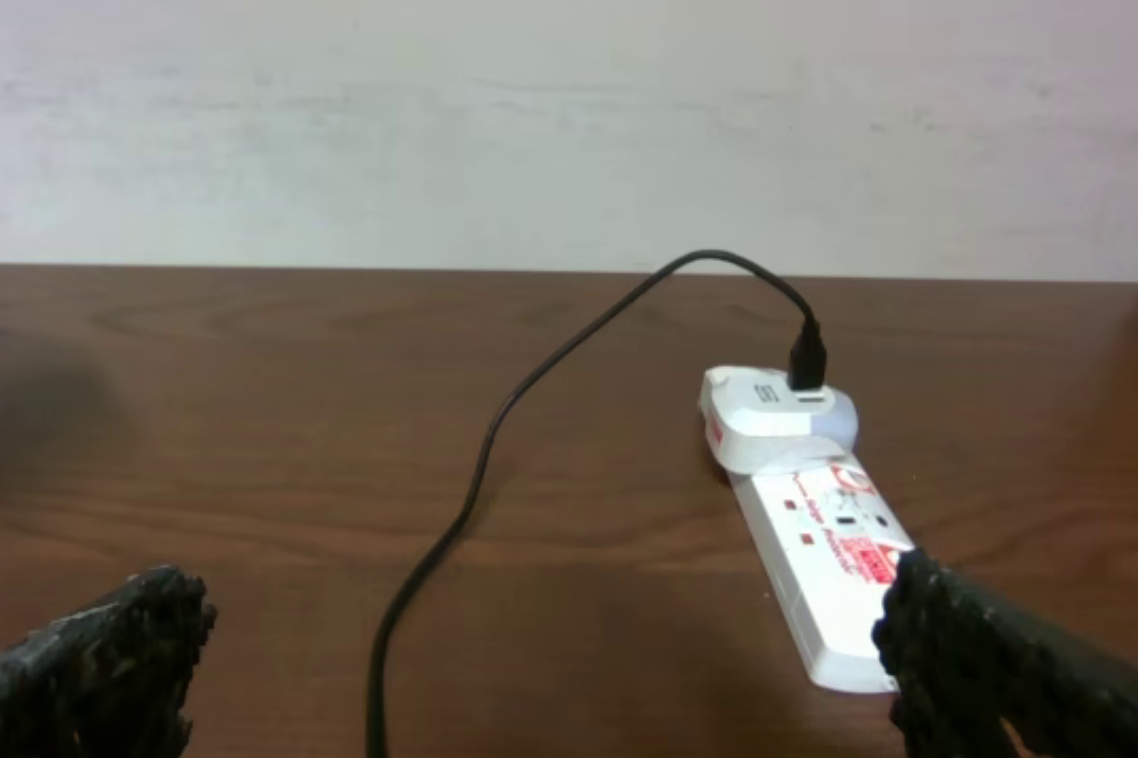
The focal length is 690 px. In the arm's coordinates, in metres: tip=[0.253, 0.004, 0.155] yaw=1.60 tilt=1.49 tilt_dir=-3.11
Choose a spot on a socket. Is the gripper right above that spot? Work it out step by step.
Socket: at (819, 538)
Going straight down, the gripper lands: below the picture
Offset right in the picture ≈ 0.124 m
Offset up in the picture ≈ 0.155 m
Picture right, in the arm's axes = (cos(yaw), sin(yaw)) = (cos(1.60), sin(1.60)) = (-0.029, 1.000)
Picture up, in the arm's axes = (-sin(yaw), cos(yaw)) = (-1.000, -0.029)
Move = offset right × picture right + offset up × picture up = 0.124 × (-0.029, 1.000) + 0.155 × (-1.000, -0.029) = (-0.159, 0.120) m
Goal = tip + move = (0.253, 0.004) + (-0.159, 0.120) = (0.094, 0.124) m
Length of the move = √((-0.159)² + 0.120²) = 0.199 m
Lined up (within 0.02 m)? 0.199 ≥ 0.02, so no
